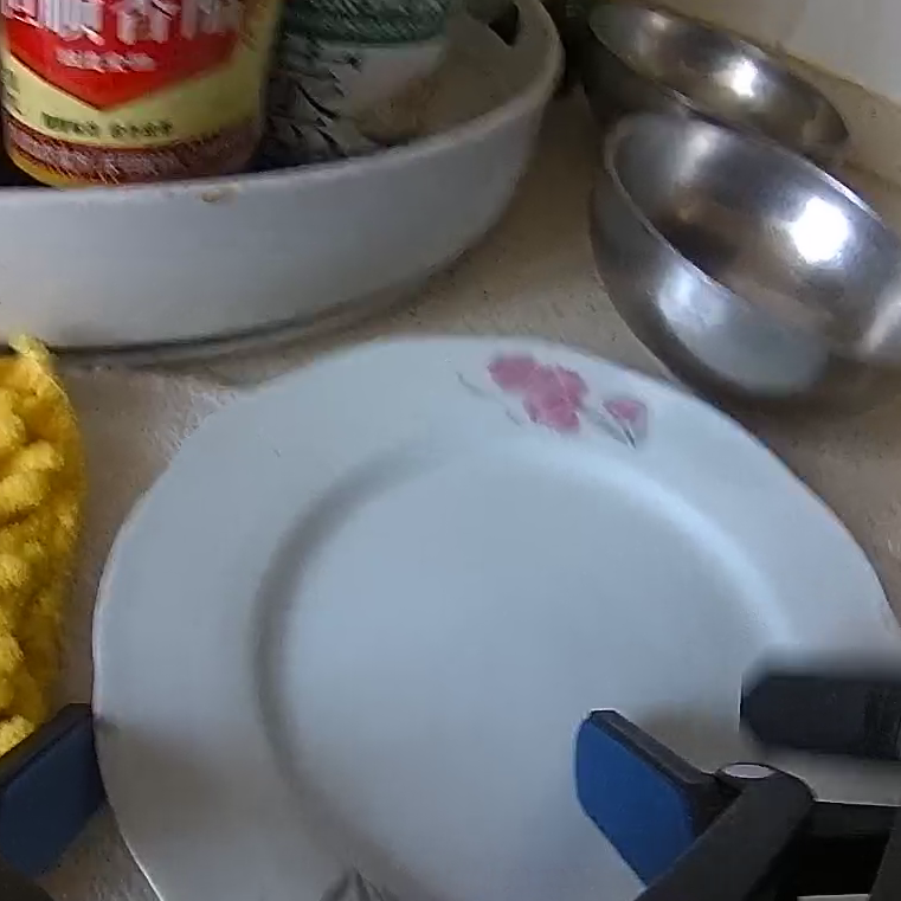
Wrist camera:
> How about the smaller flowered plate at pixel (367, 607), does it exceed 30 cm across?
no
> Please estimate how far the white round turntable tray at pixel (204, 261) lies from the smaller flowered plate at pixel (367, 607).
8.3 cm
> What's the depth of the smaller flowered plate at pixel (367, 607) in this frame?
17.7 cm
